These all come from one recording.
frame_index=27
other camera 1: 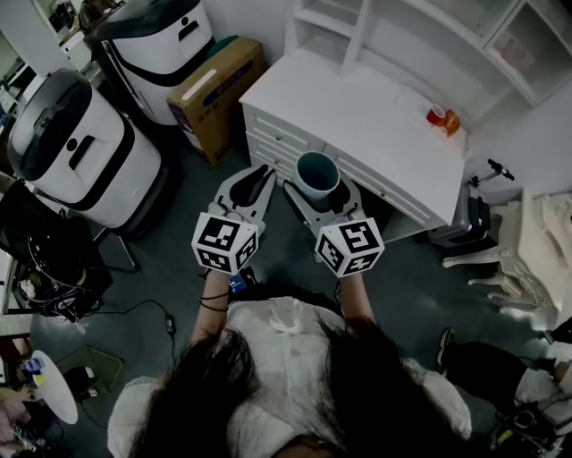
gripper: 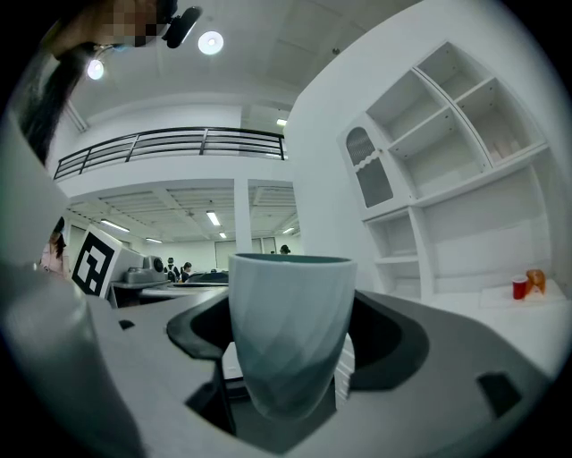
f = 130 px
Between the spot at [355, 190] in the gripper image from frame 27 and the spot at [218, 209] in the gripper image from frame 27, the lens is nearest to the spot at [355, 190] in the gripper image from frame 27.
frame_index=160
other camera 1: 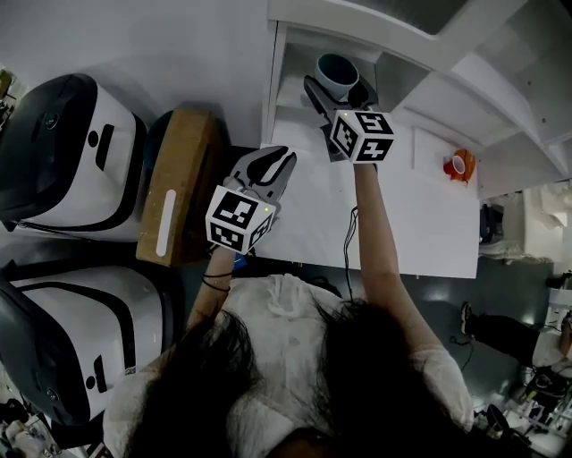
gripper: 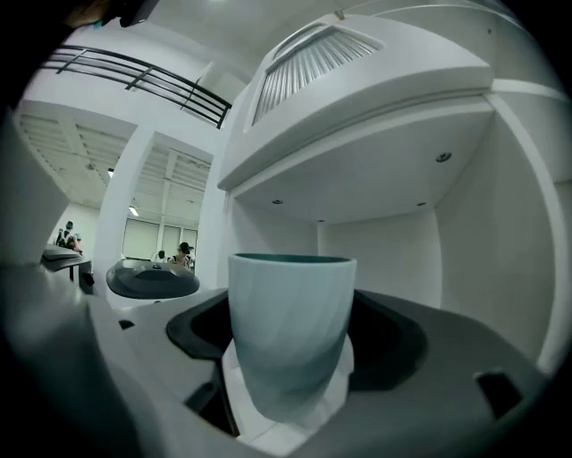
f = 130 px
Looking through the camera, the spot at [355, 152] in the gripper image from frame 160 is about 8 centimeters away.
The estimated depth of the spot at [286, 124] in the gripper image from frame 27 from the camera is 243 centimeters.
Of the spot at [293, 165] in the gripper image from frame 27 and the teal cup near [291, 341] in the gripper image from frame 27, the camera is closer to the teal cup near [291, 341] in the gripper image from frame 27.
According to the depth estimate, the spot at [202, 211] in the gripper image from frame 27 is 312 centimeters from the camera.
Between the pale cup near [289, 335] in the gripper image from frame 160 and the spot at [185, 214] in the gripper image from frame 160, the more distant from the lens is the spot at [185, 214] in the gripper image from frame 160.
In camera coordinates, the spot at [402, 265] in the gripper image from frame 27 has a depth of 71 centimeters.
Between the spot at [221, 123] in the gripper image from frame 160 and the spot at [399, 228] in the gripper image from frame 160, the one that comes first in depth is the spot at [399, 228] in the gripper image from frame 160.
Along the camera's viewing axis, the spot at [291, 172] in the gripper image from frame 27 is 232 centimeters out.
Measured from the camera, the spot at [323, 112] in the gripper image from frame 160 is 7 centimeters away.
